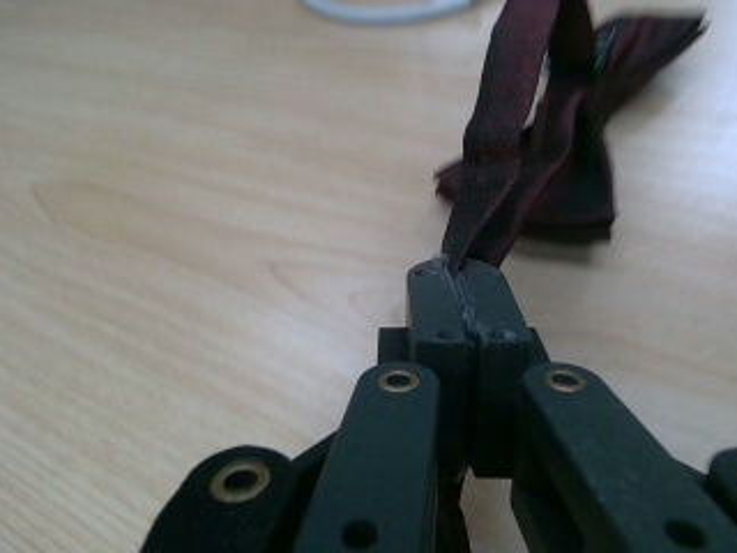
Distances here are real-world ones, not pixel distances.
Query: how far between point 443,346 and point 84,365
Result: Measured point to point, point 443,346 and point 84,365 are 12.7 cm apart.
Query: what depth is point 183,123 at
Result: From the viewpoint of this photo, point 183,123 is 22.9 cm away.
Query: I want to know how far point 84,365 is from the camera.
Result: The estimated depth of point 84,365 from the camera is 15.9 cm.
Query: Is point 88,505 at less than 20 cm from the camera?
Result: Yes.
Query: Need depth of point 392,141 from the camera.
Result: The depth of point 392,141 is 19.3 cm.
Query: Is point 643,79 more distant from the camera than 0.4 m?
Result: No.
